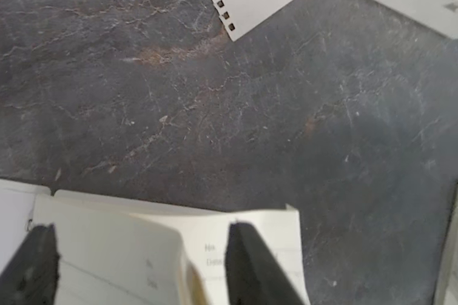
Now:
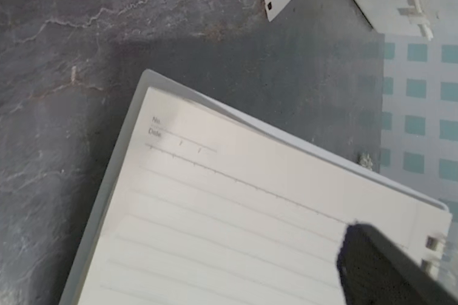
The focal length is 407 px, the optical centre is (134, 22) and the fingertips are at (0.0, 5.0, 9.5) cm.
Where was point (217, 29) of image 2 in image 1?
[158, 53]
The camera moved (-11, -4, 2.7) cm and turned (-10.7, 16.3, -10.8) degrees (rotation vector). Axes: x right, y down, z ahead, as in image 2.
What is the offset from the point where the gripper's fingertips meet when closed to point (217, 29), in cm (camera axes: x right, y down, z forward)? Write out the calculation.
Match in image 1: (158, 53)
Lens distortion: small
With the camera's turn undone = (158, 53) rotated by (10.7, -16.3, 10.8) degrees = (42, -31)
Parallax in x = 42 − 217 = -175 px
Pixels from centre = 42 − 134 = -92 px
Depth = (focal length × move right − pixels from centre × move ahead) / parallax = (407 × (-11) − (-92) × 2.7) / (-175) = (-4477 − (-248.4)) / (-175) = -4228.6 / (-175) = 24.2 cm
Right of the camera = (x − centre x) × depth / focal length = (217 − 134) × 24.2 / 407 = 4.9 cm
Down from the camera = (y − centre y) × depth / focal length = (29 − 22) × 24.2 / 407 = 0.4 cm
From the fingertips = (right, down, depth) − fingertips = (4.9, 0.4, 24.2) − (0.0, 5.0, 9.5) = (4.9, -4.6, 14.7) cm
Between the fingers? no
